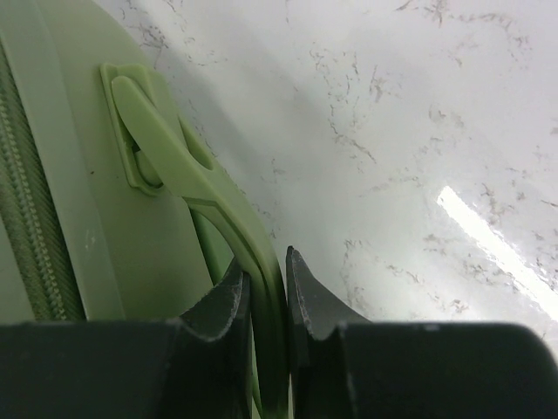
How much is the distance from the point at (547,107) to the point at (221,233)? (in m) Round it. Digits only.
0.14
The point at (247,242) vs the point at (523,155): is the first one farther from the camera?
no
Distance of the point at (208,127) relative to the point at (140,264)? (in m) Round it. Digits only.
0.11
Can you tell how far the point at (547,107) is from the camera? (in m) Round it. Digits only.
0.14
Looking at this photo, would you say the point at (221,233) is nearer to the camera than the point at (208,127)?
yes
